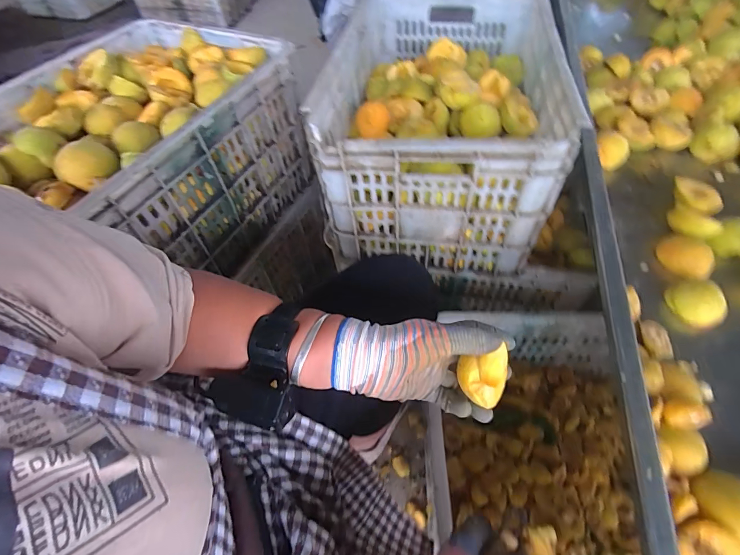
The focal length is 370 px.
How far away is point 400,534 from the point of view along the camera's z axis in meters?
0.506

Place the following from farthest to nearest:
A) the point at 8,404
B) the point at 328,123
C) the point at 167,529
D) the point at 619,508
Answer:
the point at 619,508, the point at 328,123, the point at 167,529, the point at 8,404

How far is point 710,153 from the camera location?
1.958ft

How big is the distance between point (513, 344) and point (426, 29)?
0.718 metres

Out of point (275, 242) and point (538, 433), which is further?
point (275, 242)

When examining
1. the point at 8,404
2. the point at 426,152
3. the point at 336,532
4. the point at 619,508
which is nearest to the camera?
the point at 8,404

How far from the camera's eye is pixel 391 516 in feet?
1.672

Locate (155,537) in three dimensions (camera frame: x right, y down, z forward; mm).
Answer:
(-99, 121, 177)

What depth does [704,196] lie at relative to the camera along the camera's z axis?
52.6 centimetres

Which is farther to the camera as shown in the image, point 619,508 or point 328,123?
point 619,508

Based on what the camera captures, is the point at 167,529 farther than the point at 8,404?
Yes

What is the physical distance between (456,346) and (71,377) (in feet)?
0.850

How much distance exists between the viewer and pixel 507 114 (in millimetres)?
555

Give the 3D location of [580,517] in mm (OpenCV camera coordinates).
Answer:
(302, 343, 516)

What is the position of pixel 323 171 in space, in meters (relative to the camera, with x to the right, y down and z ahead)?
(-0.062, -0.144, 0.499)

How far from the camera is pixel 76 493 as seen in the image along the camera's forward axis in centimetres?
16.1

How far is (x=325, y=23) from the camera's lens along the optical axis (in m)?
1.123

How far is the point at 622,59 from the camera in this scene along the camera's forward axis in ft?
2.417

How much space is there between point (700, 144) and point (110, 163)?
928mm

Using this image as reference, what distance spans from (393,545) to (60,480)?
459mm

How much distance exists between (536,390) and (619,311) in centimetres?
31.7

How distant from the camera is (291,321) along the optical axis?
1.082 ft

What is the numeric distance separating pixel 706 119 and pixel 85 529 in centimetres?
93.7
